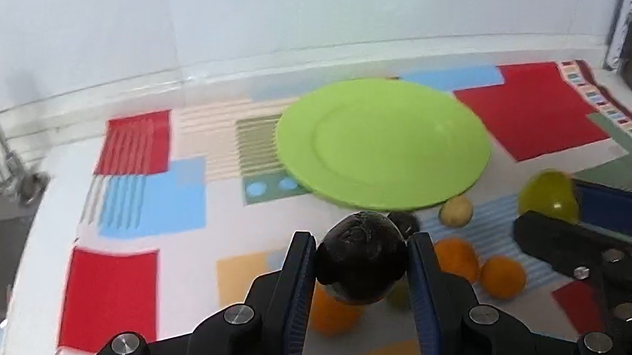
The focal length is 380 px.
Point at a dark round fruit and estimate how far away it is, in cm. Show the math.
Pixel: (359, 261)
Opposite edges: (329, 290), (395, 225)
Span in pixels = √((395 - 329)² + (290 - 225)²) = 93 px
Physical span ≈ 2.8 cm
Depth = focal length · physical span / span in pixels = 380 · 2.8 / 93 = 11.4 cm
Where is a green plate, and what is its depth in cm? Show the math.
Pixel: (363, 142)
Opposite edges: (275, 135), (489, 153)
Span in pixels = √((489 - 275)² + (153 - 135)²) = 215 px
Physical span ≈ 21.5 cm
Depth = focal length · physical span / span in pixels = 380 · 21.5 / 215 = 38.0 cm
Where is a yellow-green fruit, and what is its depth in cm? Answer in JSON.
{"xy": [551, 196], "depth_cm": 15.1}
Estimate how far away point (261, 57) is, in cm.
44.3
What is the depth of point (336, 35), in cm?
45.7
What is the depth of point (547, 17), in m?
0.54
